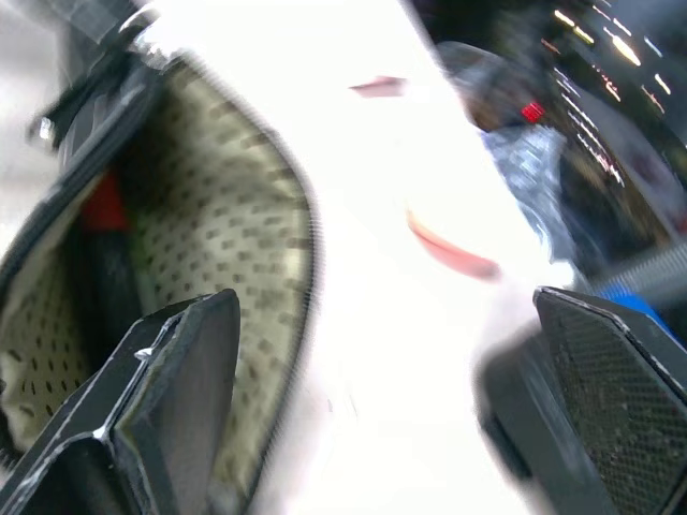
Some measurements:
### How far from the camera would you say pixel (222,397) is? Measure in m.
About 0.084 m

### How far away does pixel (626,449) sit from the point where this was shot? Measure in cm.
About 6.9 cm

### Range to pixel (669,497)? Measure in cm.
About 6.4 cm

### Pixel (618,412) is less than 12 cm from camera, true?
Yes

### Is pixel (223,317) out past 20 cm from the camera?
No

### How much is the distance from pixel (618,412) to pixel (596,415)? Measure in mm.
About 8 mm

